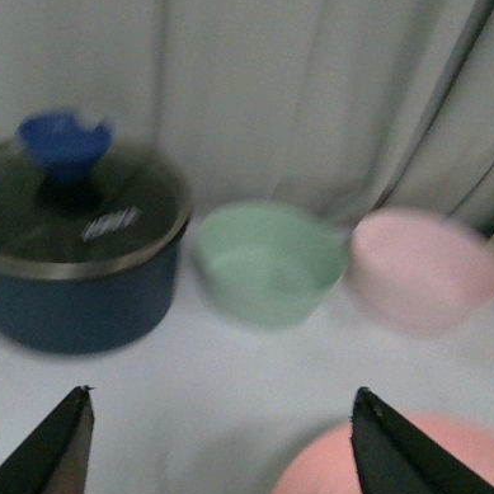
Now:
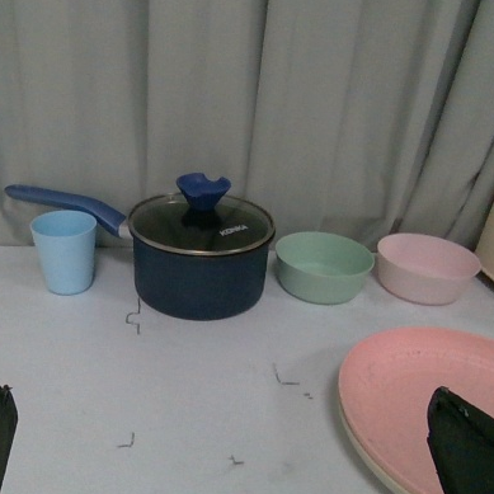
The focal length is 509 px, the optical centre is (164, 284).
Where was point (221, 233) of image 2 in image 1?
[89, 226]
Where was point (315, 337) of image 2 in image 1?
[240, 397]
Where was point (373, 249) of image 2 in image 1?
[349, 234]
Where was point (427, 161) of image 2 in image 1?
[446, 104]
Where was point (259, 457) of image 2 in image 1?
out of view
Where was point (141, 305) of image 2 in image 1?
out of view
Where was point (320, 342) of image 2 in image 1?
[246, 409]
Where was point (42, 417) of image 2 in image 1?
out of view
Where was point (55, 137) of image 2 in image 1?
out of view
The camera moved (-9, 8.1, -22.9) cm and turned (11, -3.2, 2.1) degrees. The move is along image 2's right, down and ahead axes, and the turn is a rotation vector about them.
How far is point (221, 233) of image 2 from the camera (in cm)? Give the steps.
Same point in image 1: (89, 226)
Lens distortion: small
Without the rotation = (89, 226) rotated by (-11, 3.2, -2.1) degrees = (118, 326)
Shift in x = 118 − 221 = -103 px
Pixels from centre = 118 − 164 = -46 px
Depth = (focal length × move right − pixels from centre × move ahead) ÷ shift = (509 × (-9) − (-46) × (-22.9)) ÷ (-103) = (-4581 − 1053.4) ÷ (-103) = -5634.4 ÷ (-103) = 54.7 cm
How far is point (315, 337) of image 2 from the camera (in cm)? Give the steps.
Same point in image 1: (240, 397)
Lens distortion: small
Without the rotation = (240, 397) rotated by (-11, 3.2, -2.1) degrees = (282, 504)
Shift in y = 504 − 337 = 167 px
Pixels from centre = 504 − 284 = 220 px
Depth = (focal length × move down − pixels from centre × move ahead) ÷ shift = (509 × 8.1 − 220 × (-22.9)) ÷ 167 = (4122.9 − (-5038)) ÷ 167 = 9160.9 ÷ 167 = 54.9 cm
